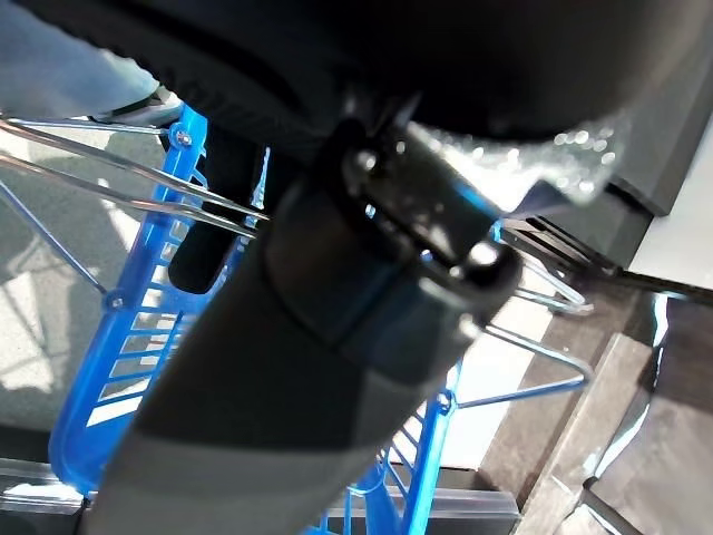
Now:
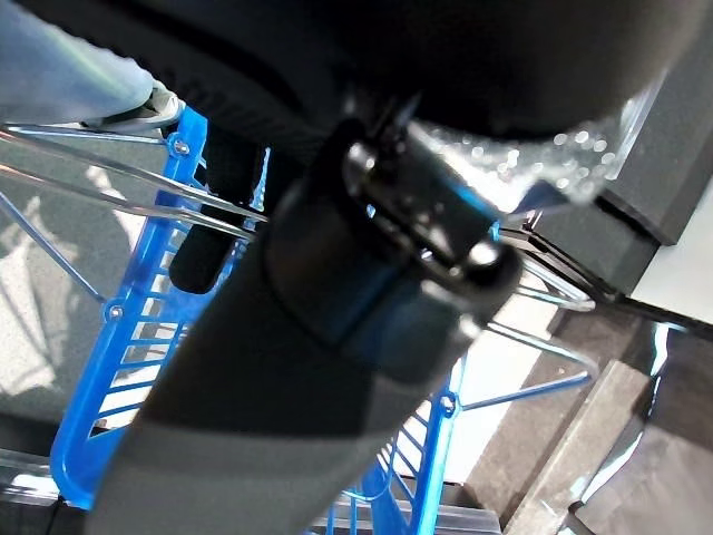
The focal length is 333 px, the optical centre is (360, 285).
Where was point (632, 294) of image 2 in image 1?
[629, 267]
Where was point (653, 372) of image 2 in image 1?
[655, 343]
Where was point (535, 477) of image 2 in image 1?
[548, 456]
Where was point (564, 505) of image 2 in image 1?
[578, 481]
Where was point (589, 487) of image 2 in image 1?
[602, 462]
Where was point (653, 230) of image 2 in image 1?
[646, 202]
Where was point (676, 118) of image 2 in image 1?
[660, 91]
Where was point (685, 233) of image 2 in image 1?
[677, 202]
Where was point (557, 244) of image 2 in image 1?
[554, 222]
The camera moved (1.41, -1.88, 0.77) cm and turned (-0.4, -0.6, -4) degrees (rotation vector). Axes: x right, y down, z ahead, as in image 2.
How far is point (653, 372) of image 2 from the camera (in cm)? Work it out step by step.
Same point in image 1: (655, 343)
Lens distortion: small
With the camera's turn undone = (655, 343) rotated by (0.4, 0.6, 4) degrees = (656, 362)
Parallax in y = 362 - 372 = -10 px
Pixels from centre = 362 - 285 = 77 px
Depth = (focal length * move down - pixels from centre * move ahead) / parallax = (333 * (-1.88) - 77 * 0.77) / (-10) = (-626.04 - 59.29) / (-10) = -685.33 / (-10) = 68.5 cm
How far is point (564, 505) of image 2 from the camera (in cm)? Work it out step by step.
Same point in image 1: (578, 481)
Lens distortion: small
With the camera's turn undone = (578, 481) rotated by (0.4, 0.6, 4) degrees = (568, 494)
Parallax in y = 494 - 505 = -11 px
Pixels from centre = 494 - 285 = 209 px
Depth = (focal length * move down - pixels from centre * move ahead) / parallax = (333 * (-1.88) - 209 * 0.77) / (-11) = (-626.04 - 160.93) / (-11) = -786.97 / (-11) = 71.5 cm
